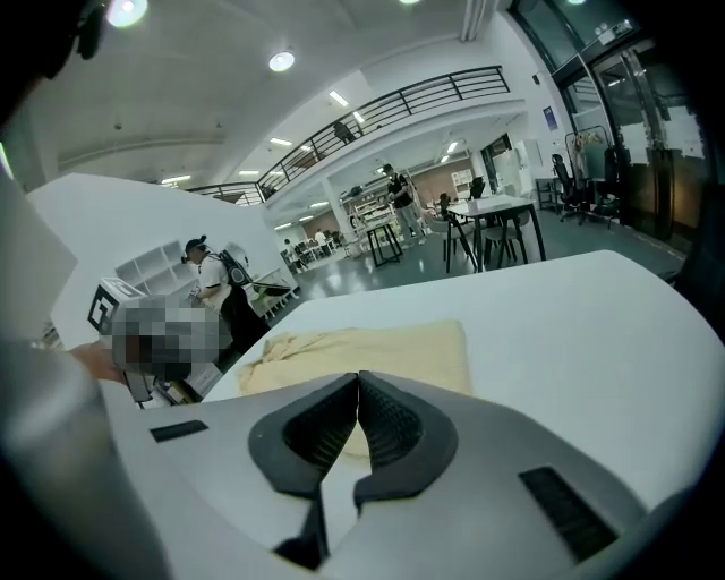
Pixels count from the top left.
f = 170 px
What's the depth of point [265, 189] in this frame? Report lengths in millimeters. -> Roughly 5048 millimeters.
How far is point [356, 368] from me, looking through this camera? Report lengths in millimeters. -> It's roughly 301 millimeters from the lens.
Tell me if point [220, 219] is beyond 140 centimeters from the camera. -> yes
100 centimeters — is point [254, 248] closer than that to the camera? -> no
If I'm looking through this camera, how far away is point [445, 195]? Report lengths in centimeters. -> The depth is 410.8 centimeters.
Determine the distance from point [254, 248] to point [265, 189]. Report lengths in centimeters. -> Approximately 335.5 centimeters.
